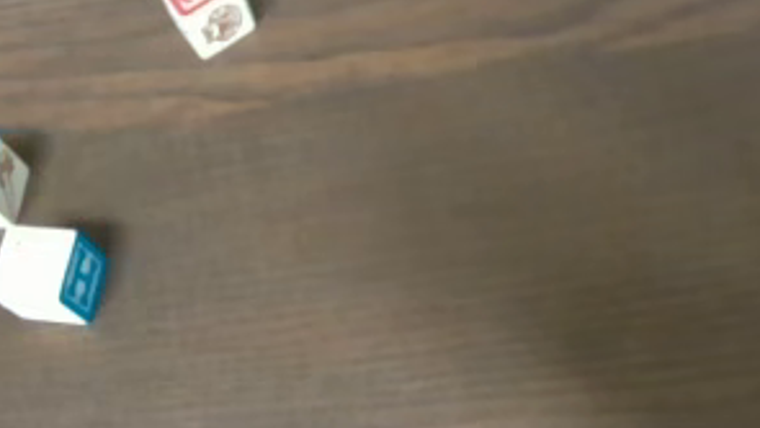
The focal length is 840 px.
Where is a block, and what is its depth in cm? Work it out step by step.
Location: (45, 284)
Edge pixels: (40, 321), (56, 227)
Size in the image = √((56 − 40)² + (321 − 227)²) = 95 px
True size ≈ 3.7 cm
Depth = focal length × true size ÷ size in the image = 840 × 3.7 ÷ 95 = 32.7 cm
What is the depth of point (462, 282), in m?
0.317
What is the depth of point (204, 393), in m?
0.320
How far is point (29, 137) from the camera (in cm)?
38.4
